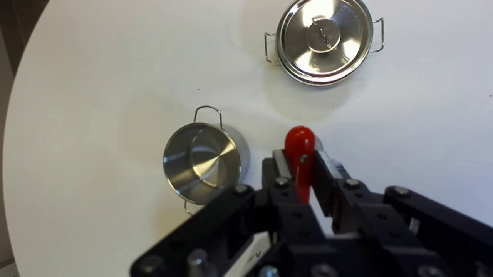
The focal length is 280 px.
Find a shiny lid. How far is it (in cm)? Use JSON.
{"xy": [324, 35], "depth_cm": 31.5}
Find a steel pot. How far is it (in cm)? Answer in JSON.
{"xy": [206, 160], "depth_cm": 39.5}
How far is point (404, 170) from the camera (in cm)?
33.7
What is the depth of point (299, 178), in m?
0.17
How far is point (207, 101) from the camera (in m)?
0.40
